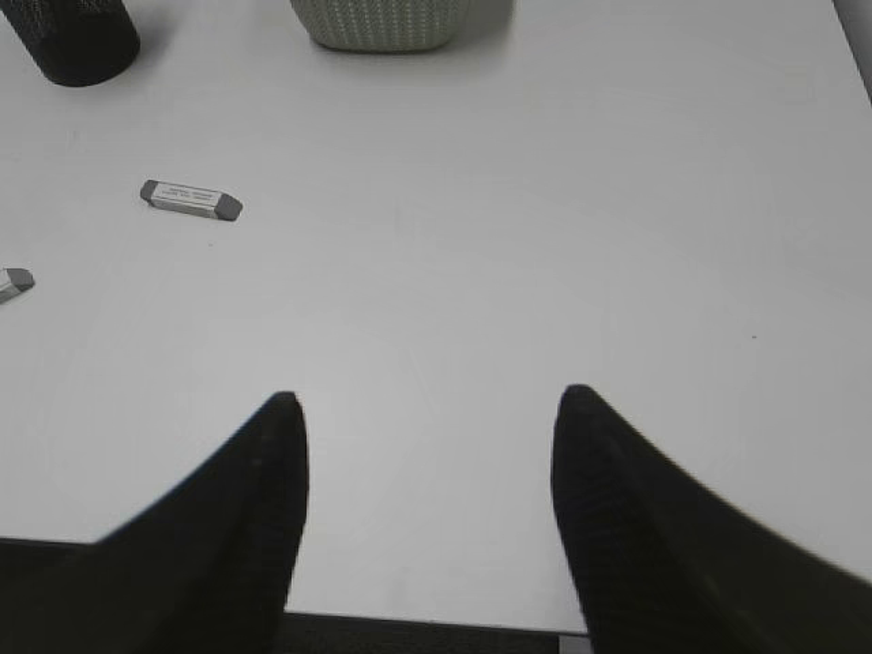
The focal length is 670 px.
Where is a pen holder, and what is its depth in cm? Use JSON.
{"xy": [361, 26], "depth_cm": 49.2}
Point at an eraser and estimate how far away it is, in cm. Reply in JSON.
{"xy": [165, 196], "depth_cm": 44.2}
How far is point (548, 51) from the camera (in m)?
0.512
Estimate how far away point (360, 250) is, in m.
0.427
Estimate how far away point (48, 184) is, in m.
0.465
